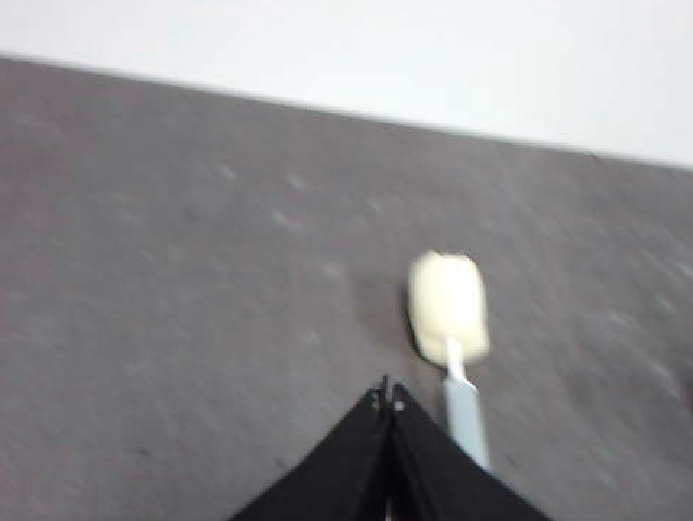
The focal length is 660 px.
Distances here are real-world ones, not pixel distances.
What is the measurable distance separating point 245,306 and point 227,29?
37.9 cm

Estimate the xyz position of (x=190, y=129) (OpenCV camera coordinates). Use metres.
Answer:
(-0.157, -0.132, 0.676)

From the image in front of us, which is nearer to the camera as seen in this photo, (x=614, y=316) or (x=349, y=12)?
(x=614, y=316)

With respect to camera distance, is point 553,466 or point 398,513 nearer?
point 398,513

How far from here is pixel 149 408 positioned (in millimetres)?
385

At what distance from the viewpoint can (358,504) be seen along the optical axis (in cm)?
9.0

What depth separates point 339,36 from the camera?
0.739 metres

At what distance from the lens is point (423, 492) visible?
8.7 cm

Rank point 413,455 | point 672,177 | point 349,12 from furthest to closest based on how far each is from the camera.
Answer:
point 672,177
point 349,12
point 413,455

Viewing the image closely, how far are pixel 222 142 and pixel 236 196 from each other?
0.329 feet

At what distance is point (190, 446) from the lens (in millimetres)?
370

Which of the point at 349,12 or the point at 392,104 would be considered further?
the point at 392,104

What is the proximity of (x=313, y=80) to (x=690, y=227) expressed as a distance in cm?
47.1

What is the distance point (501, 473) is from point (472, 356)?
0.091 m

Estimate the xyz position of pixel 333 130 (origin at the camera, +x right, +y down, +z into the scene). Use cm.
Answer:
(-1.4, -14.7, 74.9)

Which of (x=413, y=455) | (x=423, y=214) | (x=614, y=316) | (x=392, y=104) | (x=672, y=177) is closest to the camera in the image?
(x=413, y=455)

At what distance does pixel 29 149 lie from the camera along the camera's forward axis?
579 mm

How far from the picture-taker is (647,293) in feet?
2.008

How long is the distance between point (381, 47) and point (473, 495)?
719 mm

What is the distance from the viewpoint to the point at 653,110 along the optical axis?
32.74 inches

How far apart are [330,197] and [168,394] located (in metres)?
0.286

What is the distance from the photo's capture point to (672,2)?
750mm

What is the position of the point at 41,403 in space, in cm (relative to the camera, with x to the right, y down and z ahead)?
(-16.8, 7.9, 37.3)
